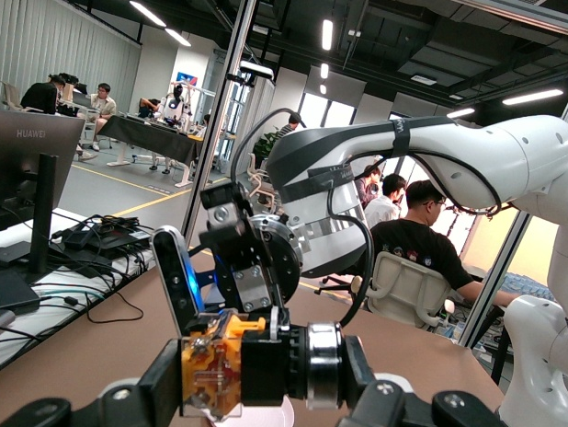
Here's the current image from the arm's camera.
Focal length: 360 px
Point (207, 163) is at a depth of 132 centimeters.
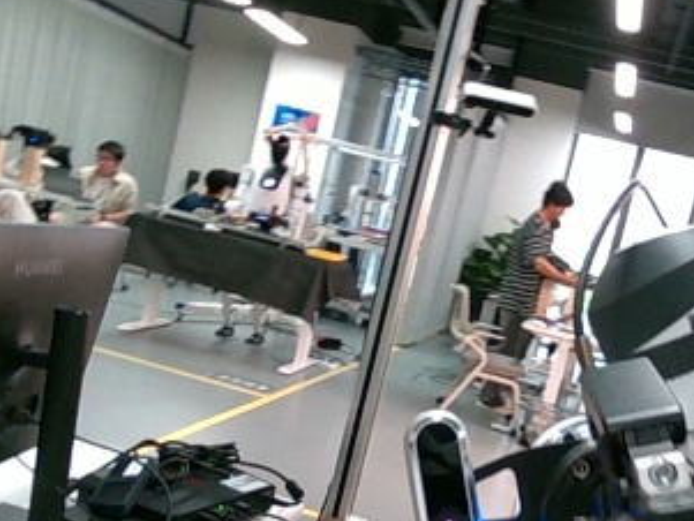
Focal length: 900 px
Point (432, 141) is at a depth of 144 centimeters.
